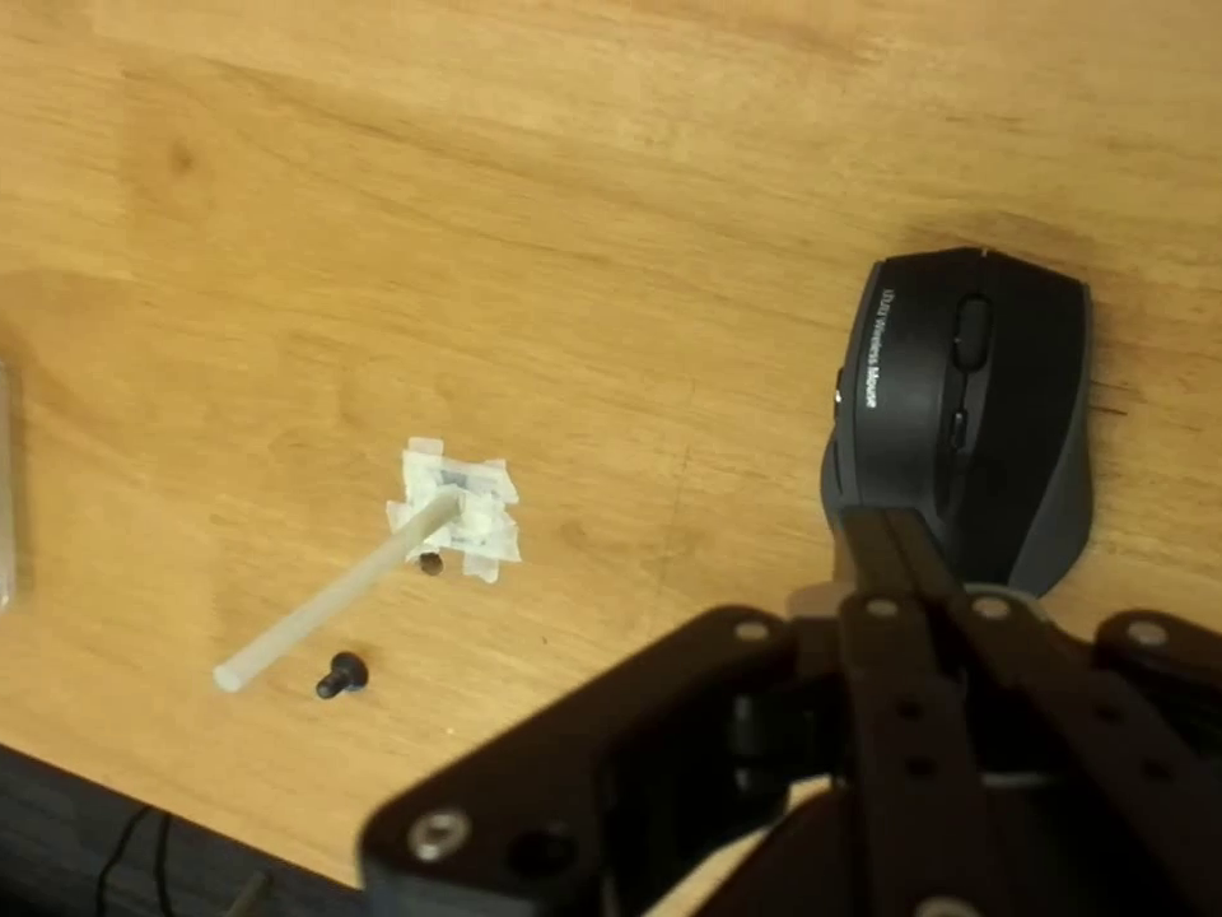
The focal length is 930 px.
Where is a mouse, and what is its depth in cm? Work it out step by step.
Location: (969, 408)
Endpoints: (837, 394), (1089, 437)
Apparent size = √((1089 − 837)² + (437 − 394)²) = 256 px
Physical size ≈ 6.3 cm
Depth = focal length × physical size / apparent size = 930 × 6.3 / 256 = 22.9 cm
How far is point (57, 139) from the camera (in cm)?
31.7
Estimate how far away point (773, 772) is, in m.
0.12
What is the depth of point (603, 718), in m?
0.10
